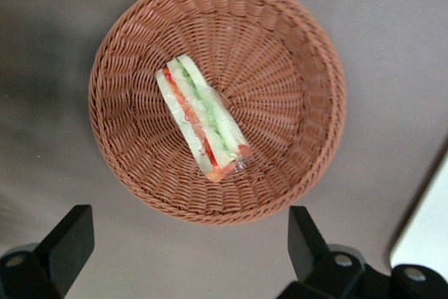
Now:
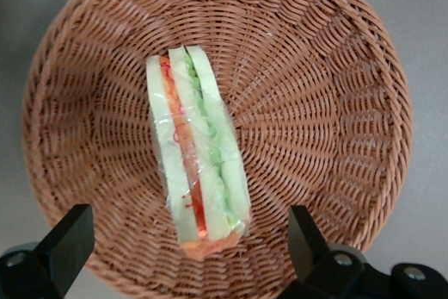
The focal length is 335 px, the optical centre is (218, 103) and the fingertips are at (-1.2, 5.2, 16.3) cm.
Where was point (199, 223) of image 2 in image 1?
[212, 162]
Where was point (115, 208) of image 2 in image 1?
[170, 173]
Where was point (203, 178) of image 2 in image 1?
[208, 136]
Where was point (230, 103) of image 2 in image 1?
[219, 83]
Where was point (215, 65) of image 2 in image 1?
[200, 62]
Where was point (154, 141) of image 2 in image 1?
[177, 124]
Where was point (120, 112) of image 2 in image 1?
[151, 112]
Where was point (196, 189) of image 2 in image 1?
[205, 144]
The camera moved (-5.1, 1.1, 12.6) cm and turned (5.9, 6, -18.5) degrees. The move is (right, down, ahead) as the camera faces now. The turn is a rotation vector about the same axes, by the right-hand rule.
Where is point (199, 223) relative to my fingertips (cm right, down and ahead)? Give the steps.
Match in image 1: (212, 162)
Lens distortion: small
Corrected for the turn = (212, 162) rotated by (-5.9, -6, 18.5) degrees = (152, 188)
Shift in x = 152 − 199 = -47 px
Pixels from centre = 152 − 218 = -66 px
Depth = (focal length × move right − pixels from centre × move ahead) ÷ shift = (335 × (-5.1) − (-66) × 12.6) ÷ (-47) = (-1708.5 − (-831.6)) ÷ (-47) = -876.9 ÷ (-47) = 18.7 cm
Right of the camera = (x − centre x) × depth ÷ focal length = (199 − 218) × 18.7 ÷ 335 = -1.1 cm
Down from the camera = (y − centre y) × depth ÷ focal length = (223 − 103) × 18.7 ÷ 335 = 6.7 cm
Offset = (right, down, depth) − fingertips = (-1.1, 6.7, 18.7) − (-1.2, 5.2, 16.3) = (0.1, 1.5, 2.4) cm
Between the fingers? no
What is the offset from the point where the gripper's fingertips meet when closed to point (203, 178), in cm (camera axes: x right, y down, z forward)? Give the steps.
Match in image 1: (208, 136)
Lens distortion: small
Corrected for the turn = (208, 136) rotated by (-5.9, -6, 18.5) degrees = (157, 161)
Shift in x = 157 − 203 = -46 px
Pixels from centre = 157 − 218 = -61 px
Depth = (focal length × move right − pixels from centre × move ahead) ÷ shift = (335 × (-5.1) − (-61) × 12.6) ÷ (-46) = (-1708.5 − (-768.6)) ÷ (-46) = -939.9 ÷ (-46) = 20.4 cm
Right of the camera = (x − centre x) × depth ÷ focal length = (203 − 218) × 20.4 ÷ 335 = -0.9 cm
Down from the camera = (y − centre y) × depth ÷ focal length = (178 − 103) × 20.4 ÷ 335 = 4.6 cm
Offset = (right, down, depth) − fingertips = (-0.9, 4.6, 20.4) − (-1.2, 5.2, 16.3) = (0.3, -0.6, 4.1) cm
Between the fingers? no
